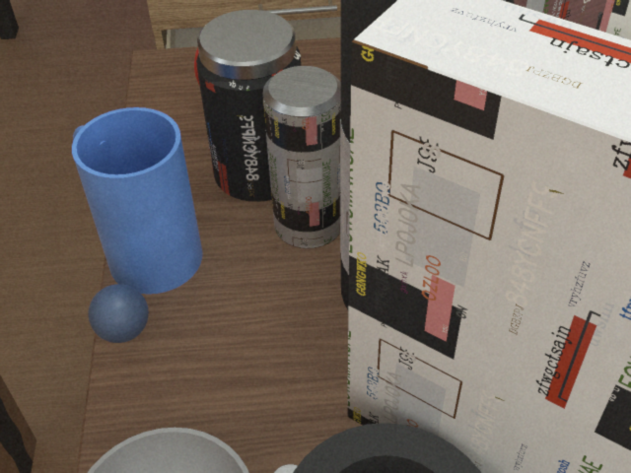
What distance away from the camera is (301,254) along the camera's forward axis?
608 mm

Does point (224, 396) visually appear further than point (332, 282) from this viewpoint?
No

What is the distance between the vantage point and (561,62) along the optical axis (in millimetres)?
295

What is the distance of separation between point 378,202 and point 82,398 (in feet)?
3.788

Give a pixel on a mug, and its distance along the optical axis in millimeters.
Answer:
(140, 202), 519 millimeters

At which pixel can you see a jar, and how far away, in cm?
[238,95], 56.3 cm

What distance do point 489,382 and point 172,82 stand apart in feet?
1.557

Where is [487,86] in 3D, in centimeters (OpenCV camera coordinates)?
(6.1, -5.3, 28.7)

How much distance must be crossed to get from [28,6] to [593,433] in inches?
87.65

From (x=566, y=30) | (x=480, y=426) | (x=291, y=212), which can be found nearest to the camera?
(x=566, y=30)

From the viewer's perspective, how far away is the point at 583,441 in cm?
38.5

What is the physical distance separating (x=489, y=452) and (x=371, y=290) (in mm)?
117

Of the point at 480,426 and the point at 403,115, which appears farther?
the point at 480,426

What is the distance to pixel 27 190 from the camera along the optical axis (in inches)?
68.85

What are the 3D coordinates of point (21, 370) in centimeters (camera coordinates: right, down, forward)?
(-52.2, 23.7, 143.4)

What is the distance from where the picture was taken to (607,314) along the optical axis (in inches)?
12.67

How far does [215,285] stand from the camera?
58.9 cm

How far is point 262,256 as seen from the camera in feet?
1.992

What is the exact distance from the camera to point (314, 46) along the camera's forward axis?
2.600 ft
